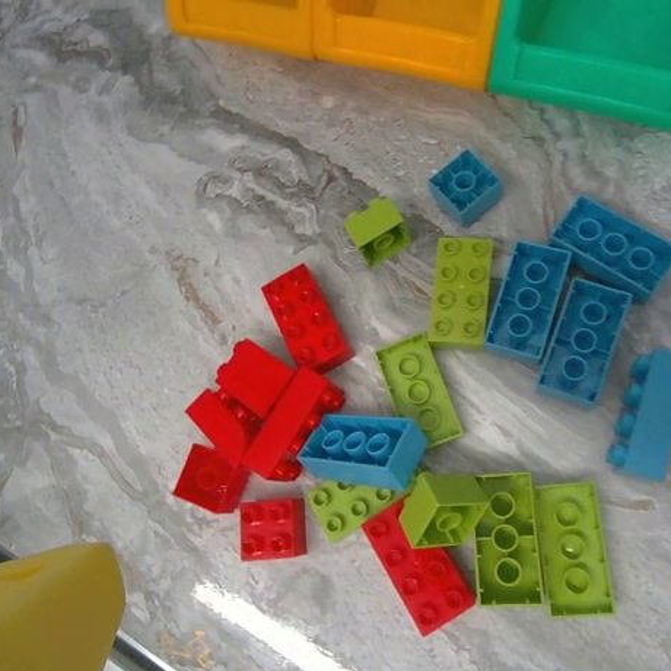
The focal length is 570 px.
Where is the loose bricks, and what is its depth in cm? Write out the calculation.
Position in the image: (428, 387)
Opposite edges: (400, 342), (439, 446)
Apparent size = sqrt((439 - 400)^2 + (446 - 342)^2) = 111 px
True size: about 6.4 cm
Distance from the camera = focal length * true size / apparent size = 570 * 6.4 / 111 = 32.9 cm
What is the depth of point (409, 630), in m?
0.301
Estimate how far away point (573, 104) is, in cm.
33.1
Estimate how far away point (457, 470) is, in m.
0.318
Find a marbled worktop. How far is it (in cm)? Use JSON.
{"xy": [70, 219], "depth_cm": 42.1}
